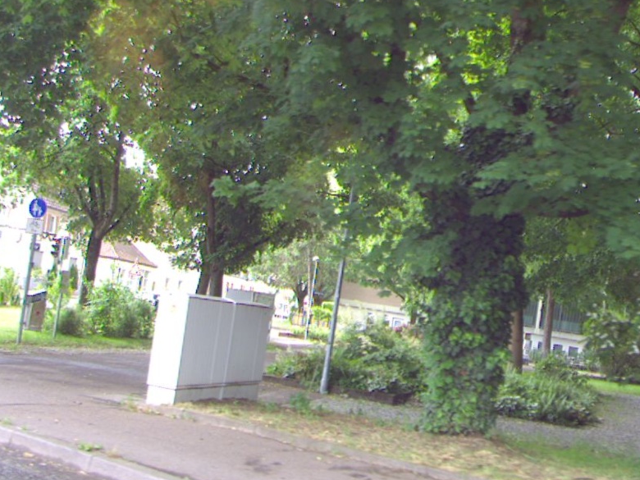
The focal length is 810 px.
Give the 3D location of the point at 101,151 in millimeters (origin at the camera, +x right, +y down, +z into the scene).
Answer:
(-7828, -3042, 30949)

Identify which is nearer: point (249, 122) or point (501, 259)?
point (501, 259)

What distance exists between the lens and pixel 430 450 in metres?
8.50

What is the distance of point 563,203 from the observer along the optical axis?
24.2 ft

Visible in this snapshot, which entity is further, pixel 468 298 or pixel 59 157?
pixel 59 157

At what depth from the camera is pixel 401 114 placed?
25.2 ft

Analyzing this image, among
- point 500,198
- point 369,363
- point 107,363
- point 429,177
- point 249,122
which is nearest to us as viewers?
point 429,177

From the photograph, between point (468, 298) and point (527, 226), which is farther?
point (527, 226)

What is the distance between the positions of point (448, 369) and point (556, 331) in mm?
60785

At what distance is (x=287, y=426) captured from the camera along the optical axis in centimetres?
886

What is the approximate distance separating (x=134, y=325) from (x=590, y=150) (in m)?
18.4

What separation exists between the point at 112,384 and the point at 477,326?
19.4 ft

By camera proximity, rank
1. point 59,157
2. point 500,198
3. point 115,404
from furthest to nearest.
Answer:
point 59,157, point 115,404, point 500,198

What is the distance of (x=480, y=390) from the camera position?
9.47 metres

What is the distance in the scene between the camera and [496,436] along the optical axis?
1017 centimetres

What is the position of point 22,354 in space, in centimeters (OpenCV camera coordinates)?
(-567, 215, 1625)

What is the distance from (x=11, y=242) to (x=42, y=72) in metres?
46.0

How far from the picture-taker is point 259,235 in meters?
27.7

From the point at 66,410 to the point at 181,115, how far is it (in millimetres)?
7694

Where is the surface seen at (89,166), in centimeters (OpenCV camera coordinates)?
(-887, -268, 3318)

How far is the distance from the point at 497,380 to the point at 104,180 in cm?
2616

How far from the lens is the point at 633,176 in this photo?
6782 millimetres

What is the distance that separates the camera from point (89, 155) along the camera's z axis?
3017 centimetres
